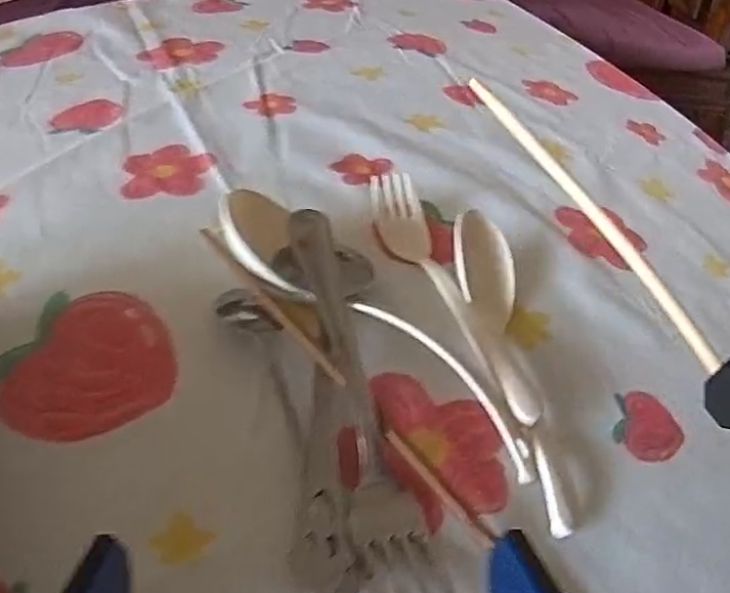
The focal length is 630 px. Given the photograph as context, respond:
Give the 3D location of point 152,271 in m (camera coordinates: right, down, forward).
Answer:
(-0.097, -0.013, 0.277)

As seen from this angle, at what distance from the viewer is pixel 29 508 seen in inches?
7.37

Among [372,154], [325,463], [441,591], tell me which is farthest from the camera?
[372,154]

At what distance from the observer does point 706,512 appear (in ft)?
0.706

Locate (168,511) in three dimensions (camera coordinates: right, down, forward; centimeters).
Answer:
(-6.6, 7.1, 19.5)

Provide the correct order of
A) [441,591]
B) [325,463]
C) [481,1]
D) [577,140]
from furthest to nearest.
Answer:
[481,1]
[577,140]
[325,463]
[441,591]

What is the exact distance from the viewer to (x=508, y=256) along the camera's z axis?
29.1 cm

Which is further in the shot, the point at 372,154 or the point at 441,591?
the point at 372,154

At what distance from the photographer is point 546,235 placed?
32.7cm

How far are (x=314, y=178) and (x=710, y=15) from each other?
4.050 feet

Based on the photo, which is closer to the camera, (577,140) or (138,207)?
(138,207)

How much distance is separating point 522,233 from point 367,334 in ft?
0.378

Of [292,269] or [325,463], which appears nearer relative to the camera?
[325,463]

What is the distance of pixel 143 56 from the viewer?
454mm

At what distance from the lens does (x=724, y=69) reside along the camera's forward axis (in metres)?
1.059

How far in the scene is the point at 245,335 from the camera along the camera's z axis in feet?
0.836

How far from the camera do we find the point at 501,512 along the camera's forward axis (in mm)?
209

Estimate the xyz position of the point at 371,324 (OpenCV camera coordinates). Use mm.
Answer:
(3, 12, 267)

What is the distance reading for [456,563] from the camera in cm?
19.3

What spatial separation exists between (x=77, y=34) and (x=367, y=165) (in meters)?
0.337

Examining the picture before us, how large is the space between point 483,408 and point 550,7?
906mm

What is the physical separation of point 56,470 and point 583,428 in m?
0.202

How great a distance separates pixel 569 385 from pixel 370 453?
0.096 meters
